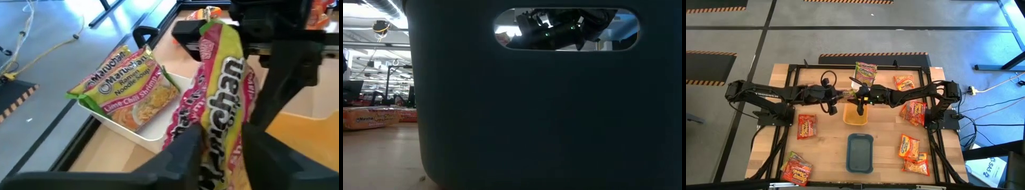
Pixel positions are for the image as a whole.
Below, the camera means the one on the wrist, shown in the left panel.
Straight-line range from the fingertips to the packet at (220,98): 1.7cm.
